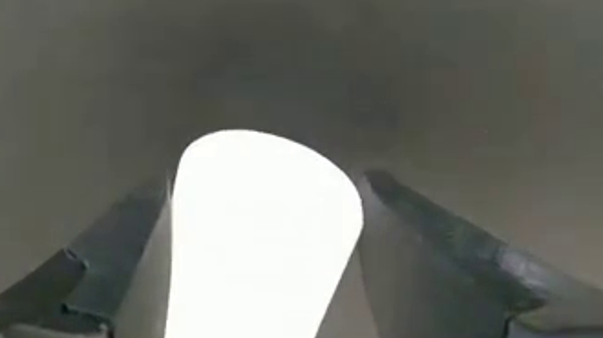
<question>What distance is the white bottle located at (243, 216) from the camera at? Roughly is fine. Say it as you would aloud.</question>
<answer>Nine centimetres</answer>
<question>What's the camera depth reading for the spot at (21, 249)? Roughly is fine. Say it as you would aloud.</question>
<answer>Thirteen centimetres</answer>
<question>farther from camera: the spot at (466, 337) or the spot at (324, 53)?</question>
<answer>The spot at (324, 53)</answer>
